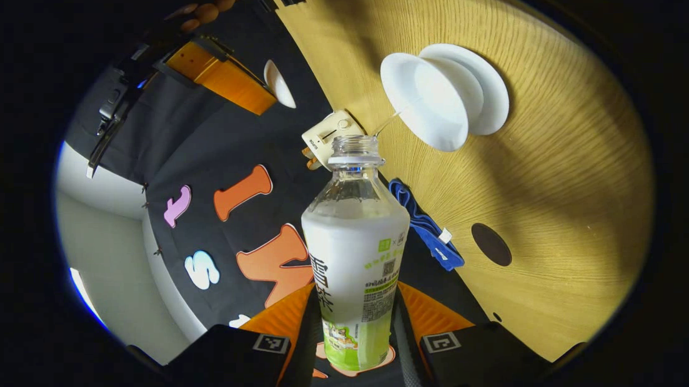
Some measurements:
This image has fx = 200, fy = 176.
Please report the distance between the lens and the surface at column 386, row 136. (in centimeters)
approx. 39.5 centimeters
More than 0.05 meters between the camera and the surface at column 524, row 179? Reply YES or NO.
YES
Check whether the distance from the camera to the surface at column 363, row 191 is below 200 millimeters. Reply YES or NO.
YES
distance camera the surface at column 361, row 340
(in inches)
approx. 3.8 inches
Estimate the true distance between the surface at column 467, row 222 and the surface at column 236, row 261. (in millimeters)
approx. 797 millimeters
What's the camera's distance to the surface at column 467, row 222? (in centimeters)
approx. 27.7 centimeters
